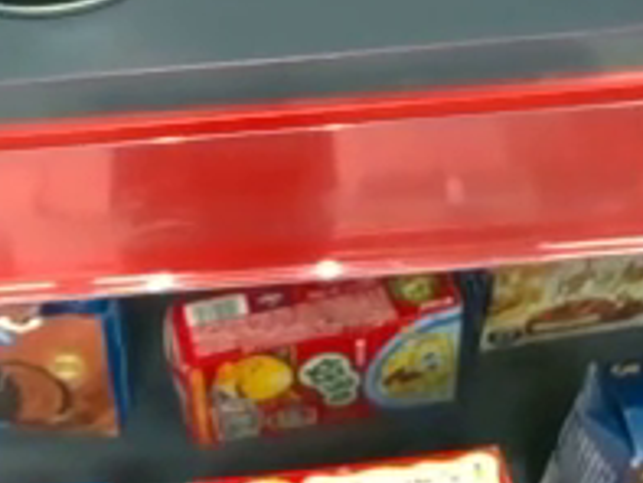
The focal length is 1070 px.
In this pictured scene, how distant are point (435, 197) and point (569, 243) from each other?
0.030 m

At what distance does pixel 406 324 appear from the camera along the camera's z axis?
0.545 metres

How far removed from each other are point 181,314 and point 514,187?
33.4 centimetres

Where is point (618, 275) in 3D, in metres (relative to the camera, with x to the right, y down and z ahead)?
(0.153, 0.017, 0.595)

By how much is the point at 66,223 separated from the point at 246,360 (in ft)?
1.086

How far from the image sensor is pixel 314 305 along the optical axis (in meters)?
0.534

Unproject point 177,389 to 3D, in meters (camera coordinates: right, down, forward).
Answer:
(-0.076, 0.077, 0.553)

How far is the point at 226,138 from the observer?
20.5 cm

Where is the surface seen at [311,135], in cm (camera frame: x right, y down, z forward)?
(-0.3, -2.0, 20.6)

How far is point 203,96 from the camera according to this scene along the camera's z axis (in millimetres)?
207

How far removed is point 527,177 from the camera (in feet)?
0.711

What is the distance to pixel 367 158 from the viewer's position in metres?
0.210

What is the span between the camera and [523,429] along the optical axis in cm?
58.9

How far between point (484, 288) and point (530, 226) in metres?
0.362

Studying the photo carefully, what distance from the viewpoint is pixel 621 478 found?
447 mm

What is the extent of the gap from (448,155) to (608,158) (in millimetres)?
31

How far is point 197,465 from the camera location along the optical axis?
0.576 meters
